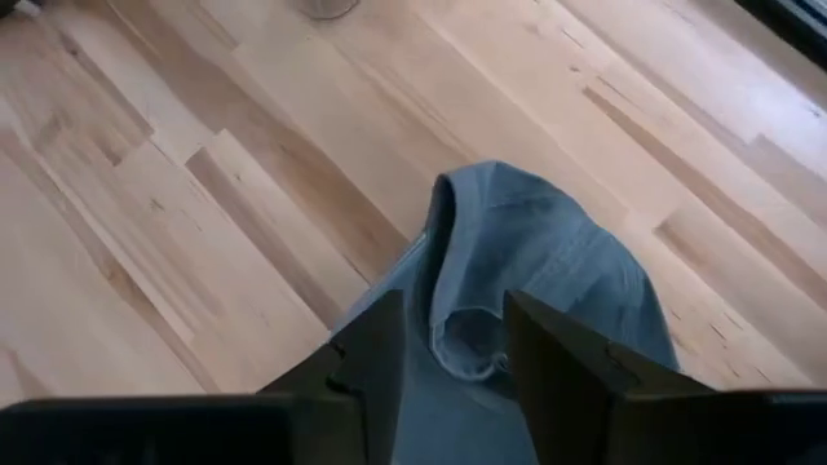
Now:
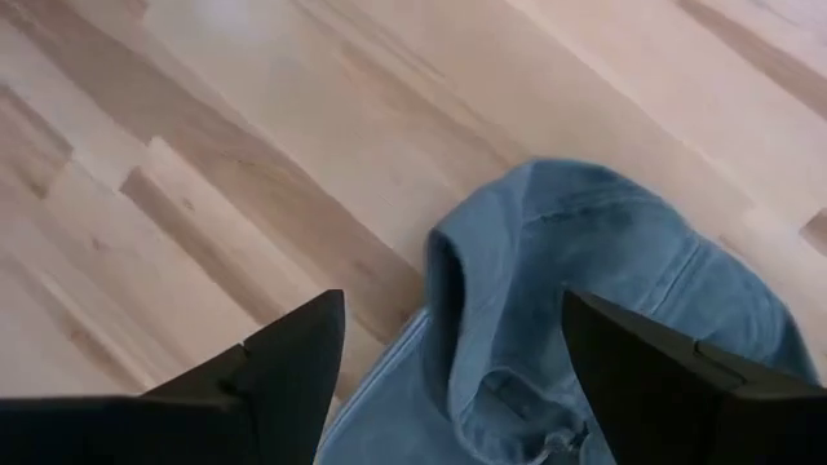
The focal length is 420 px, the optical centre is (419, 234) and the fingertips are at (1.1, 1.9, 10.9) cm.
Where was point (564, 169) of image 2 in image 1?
[513, 173]
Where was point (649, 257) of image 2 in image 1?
[563, 228]
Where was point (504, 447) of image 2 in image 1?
[462, 363]
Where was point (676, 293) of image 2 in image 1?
[579, 250]
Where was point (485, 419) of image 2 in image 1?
[451, 343]
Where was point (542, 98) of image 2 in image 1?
[501, 134]
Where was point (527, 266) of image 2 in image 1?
[488, 234]
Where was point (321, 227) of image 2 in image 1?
[339, 202]
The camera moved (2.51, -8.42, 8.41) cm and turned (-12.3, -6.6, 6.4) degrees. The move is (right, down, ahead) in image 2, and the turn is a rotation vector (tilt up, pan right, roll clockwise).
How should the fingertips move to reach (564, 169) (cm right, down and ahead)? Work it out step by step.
Match in image 1: (513, 173)
Lens distortion: small
Corrected for the turn = (513, 173) rotated by (12.3, 6.6, -6.4) degrees = (559, 58)
Parallax in y = 58 - 169 = -111 px
Pixels from centre = 58 - 234 = -176 px
Depth = (focal length * move down - pixels from centre * move ahead) / parallax = (420 * (-8.42) - (-176) * 8.41) / (-111) = (-3536.4 - (-1480.16)) / (-111) = -2056.24 / (-111) = 18.5 cm
Right of the camera = (x - centre x) * depth / focal length = (564 - 419) * 18.5 / 420 = 6.4 cm
Down from the camera = (y - centre y) * depth / focal length = (169 - 234) * 18.5 / 420 = -2.9 cm
From the fingertips = (right, down, depth) - fingertips = (6.4, -2.9, 18.5) - (1.1, 1.9, 10.9) = (5.3, -4.8, 7.6) cm
Is that point where the fingertips would close? no
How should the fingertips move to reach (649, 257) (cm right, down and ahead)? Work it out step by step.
Match in image 1: (563, 228)
Lens distortion: small
Corrected for the turn = (563, 228) rotated by (12.3, 6.6, -6.4) degrees = (618, 113)
Parallax in y = 113 - 257 = -144 px
Pixels from centre = 113 - 234 = -121 px
Depth = (focal length * move down - pixels from centre * move ahead) / parallax = (420 * (-8.42) - (-121) * 8.41) / (-144) = (-3536.4 - (-1017.61)) / (-144) = -2518.79 / (-144) = 17.5 cm
Right of the camera = (x - centre x) * depth / focal length = (649 - 419) * 17.5 / 420 = 9.6 cm
Down from the camera = (y - centre y) * depth / focal length = (257 - 234) * 17.5 / 420 = 1.0 cm
From the fingertips = (right, down, depth) - fingertips = (9.6, 1.0, 17.5) - (1.1, 1.9, 10.9) = (8.5, -0.9, 6.6) cm
Is that point where the fingertips would close? no
